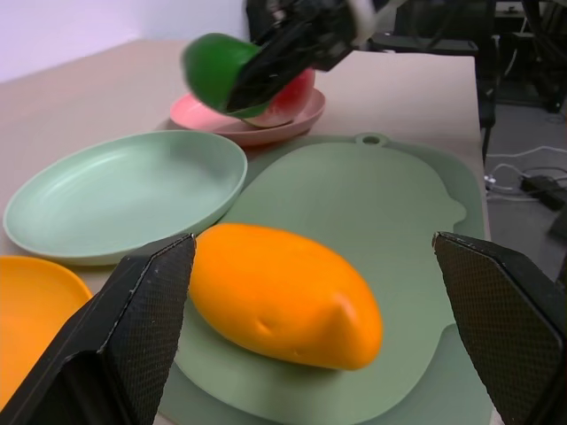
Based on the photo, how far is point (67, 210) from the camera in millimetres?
302

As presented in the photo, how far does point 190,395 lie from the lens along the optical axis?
16.8 cm

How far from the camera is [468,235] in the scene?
24.5cm

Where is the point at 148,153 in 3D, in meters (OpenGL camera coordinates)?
(-0.142, 0.064, -0.363)

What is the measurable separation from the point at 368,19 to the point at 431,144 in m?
0.168

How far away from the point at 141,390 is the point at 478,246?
78 mm

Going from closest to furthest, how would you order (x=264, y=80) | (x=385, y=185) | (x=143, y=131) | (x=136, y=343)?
1. (x=136, y=343)
2. (x=264, y=80)
3. (x=385, y=185)
4. (x=143, y=131)

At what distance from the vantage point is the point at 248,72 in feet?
0.764

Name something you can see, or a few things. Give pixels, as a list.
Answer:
- pink plate (217,123)
- red watermelon wedge (292,94)

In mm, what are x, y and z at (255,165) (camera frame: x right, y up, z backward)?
(-28, 49, -343)

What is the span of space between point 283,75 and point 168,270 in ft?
0.640

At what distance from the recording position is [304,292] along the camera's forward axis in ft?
0.467

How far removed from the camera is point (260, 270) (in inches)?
6.09

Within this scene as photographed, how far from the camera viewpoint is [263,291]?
148 millimetres

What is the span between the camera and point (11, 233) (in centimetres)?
24.6

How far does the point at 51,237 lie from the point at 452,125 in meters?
0.407

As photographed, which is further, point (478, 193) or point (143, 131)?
point (143, 131)
